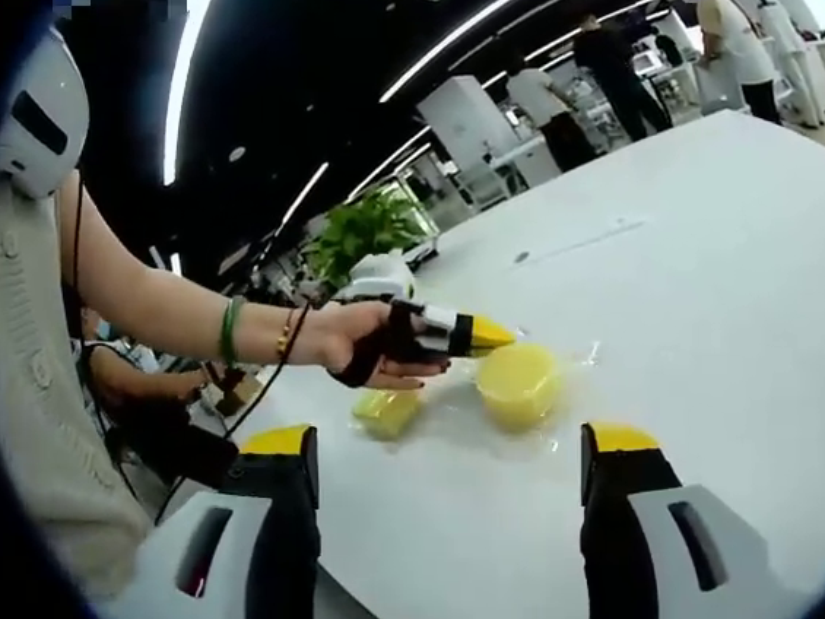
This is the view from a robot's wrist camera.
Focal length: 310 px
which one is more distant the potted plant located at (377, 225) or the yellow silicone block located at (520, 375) potted plant
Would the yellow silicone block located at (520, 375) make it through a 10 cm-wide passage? yep
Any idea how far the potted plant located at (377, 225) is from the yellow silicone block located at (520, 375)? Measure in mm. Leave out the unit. 681
